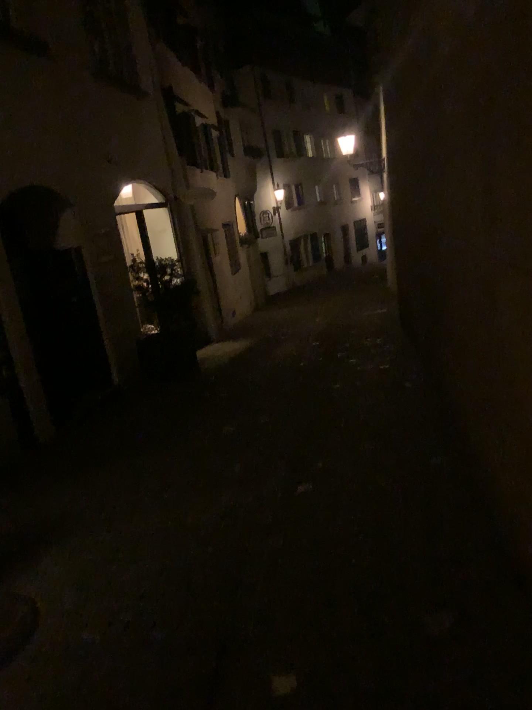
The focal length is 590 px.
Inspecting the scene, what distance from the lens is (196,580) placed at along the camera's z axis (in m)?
2.79

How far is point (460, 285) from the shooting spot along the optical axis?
9.64 ft

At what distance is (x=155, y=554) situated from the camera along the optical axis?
307 cm

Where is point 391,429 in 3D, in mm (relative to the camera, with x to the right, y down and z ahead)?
(940, 616, 4387)

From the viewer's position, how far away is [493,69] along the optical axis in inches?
77.2

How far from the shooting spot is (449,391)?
4.28 m

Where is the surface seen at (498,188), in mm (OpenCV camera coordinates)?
(841, -569, 2113)

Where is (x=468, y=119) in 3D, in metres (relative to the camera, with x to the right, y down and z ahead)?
(0.85, -0.95, 2.45)

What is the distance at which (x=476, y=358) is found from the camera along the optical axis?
2764mm

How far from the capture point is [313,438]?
4527 millimetres

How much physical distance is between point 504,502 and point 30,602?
2.22 m

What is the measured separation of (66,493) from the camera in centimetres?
401

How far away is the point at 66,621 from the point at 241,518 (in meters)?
1.09

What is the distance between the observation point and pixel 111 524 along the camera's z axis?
3477 mm
